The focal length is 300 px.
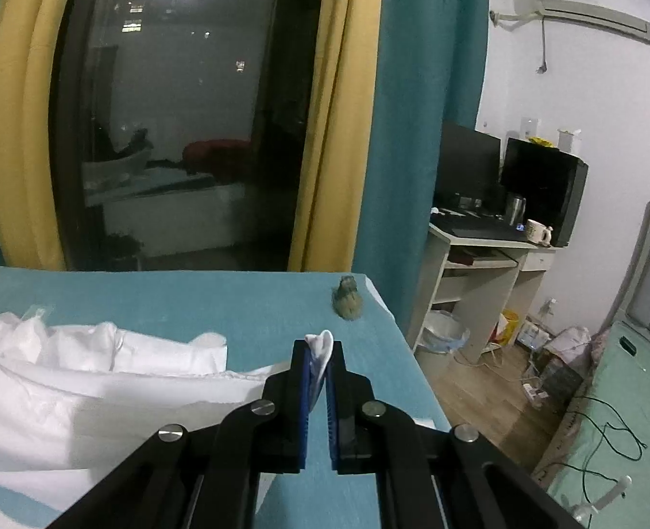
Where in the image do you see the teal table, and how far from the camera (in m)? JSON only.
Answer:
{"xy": [223, 294], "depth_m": 0.422}

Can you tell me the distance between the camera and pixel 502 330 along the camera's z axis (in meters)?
1.273

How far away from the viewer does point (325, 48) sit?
62.5 cm

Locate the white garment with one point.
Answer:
[55,390]

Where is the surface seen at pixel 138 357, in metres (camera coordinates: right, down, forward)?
(-0.204, 0.101, 0.264)

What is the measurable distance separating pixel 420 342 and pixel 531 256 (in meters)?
0.624

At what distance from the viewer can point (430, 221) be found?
3.090ft

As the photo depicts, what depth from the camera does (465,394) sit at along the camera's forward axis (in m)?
1.131

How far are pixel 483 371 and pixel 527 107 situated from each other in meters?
1.464

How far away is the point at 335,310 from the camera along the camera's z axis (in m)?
0.409

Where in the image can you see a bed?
[633,390]

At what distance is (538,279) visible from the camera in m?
1.194

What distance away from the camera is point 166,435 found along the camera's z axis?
0.058 meters

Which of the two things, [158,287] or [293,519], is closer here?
[293,519]

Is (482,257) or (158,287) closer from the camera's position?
(158,287)

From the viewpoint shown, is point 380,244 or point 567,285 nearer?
point 380,244

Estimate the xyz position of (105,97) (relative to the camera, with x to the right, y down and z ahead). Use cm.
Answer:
(-65.7, -51.6, 60.0)

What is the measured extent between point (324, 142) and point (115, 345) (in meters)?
0.641

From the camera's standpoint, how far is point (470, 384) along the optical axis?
1.183 m

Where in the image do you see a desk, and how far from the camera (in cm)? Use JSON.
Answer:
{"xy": [484, 265], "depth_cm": 101.1}

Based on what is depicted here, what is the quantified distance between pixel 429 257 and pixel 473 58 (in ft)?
3.045
